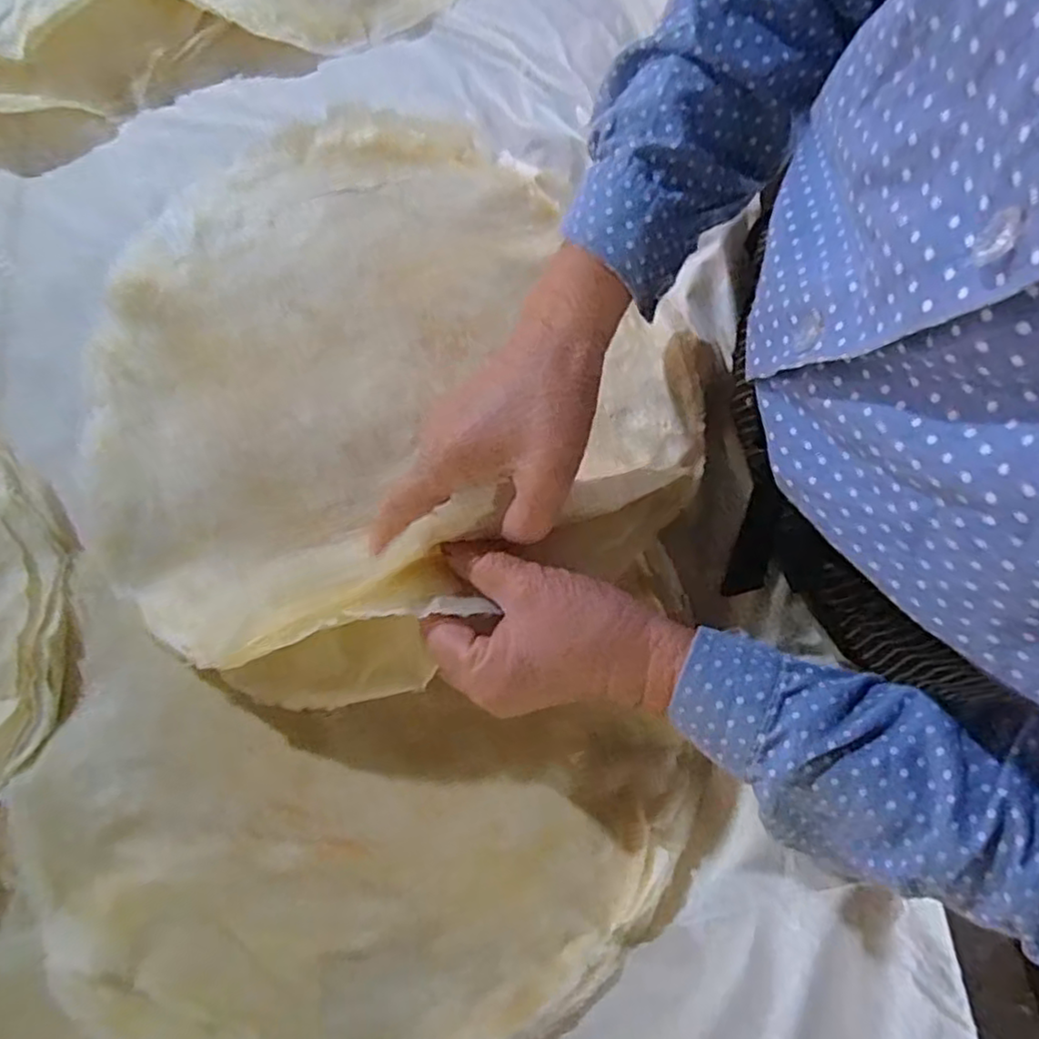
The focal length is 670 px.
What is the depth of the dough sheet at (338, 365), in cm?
38.2
